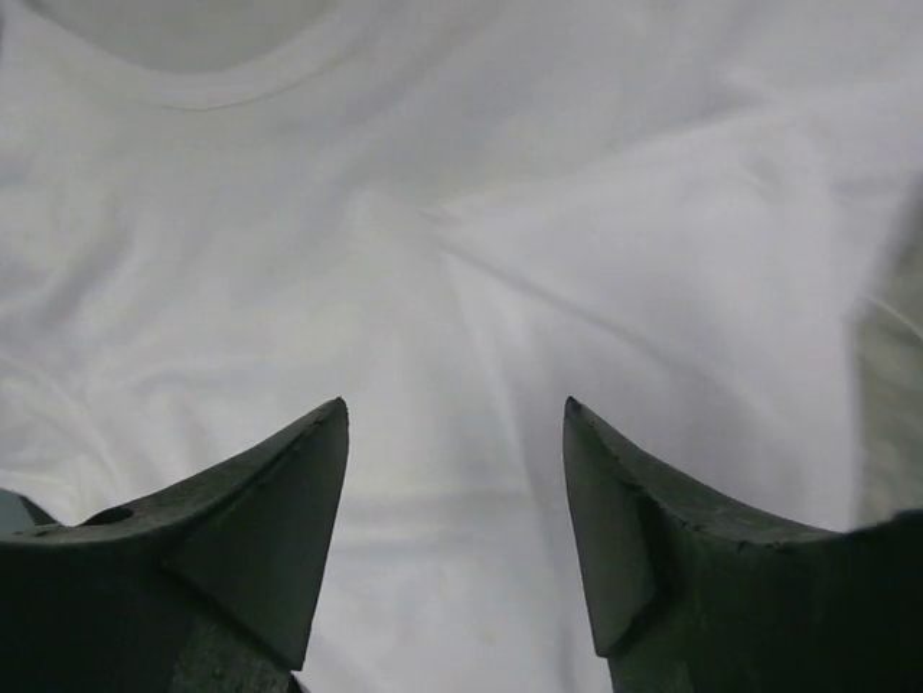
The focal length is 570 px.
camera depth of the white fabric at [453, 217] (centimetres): 23
